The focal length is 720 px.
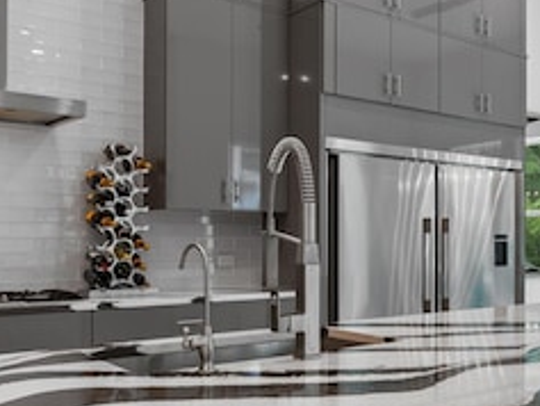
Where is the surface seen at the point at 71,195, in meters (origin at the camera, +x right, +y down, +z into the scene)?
(-0.91, -0.03, 3.86)

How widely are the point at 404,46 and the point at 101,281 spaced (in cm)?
202

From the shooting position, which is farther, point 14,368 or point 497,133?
point 497,133

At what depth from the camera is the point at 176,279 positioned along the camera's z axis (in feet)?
13.3

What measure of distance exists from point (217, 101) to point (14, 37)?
94cm

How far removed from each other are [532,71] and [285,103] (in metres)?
2.63

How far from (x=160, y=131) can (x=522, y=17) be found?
8.32ft

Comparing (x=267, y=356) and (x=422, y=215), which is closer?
(x=267, y=356)

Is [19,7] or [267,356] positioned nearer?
[267,356]

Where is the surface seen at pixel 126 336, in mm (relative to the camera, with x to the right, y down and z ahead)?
(-581, 577, 3342)

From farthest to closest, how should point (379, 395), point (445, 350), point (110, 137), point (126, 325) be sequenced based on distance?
point (110, 137)
point (126, 325)
point (445, 350)
point (379, 395)

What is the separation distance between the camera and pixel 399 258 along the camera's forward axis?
3.93 m

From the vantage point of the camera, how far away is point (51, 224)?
3.81 meters

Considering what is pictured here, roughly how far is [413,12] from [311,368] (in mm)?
3087

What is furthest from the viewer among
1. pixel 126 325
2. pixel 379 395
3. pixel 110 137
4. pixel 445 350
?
pixel 110 137

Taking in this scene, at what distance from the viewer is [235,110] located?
3927 millimetres

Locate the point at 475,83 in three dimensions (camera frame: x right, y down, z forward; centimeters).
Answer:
(128, -75, 439)

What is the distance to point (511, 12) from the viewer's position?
4.61 metres

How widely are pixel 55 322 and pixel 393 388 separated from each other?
7.11 feet

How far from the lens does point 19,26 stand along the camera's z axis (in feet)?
12.4

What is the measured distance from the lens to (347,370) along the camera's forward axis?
58.6 inches

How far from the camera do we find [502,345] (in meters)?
1.74

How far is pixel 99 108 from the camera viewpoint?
3945mm
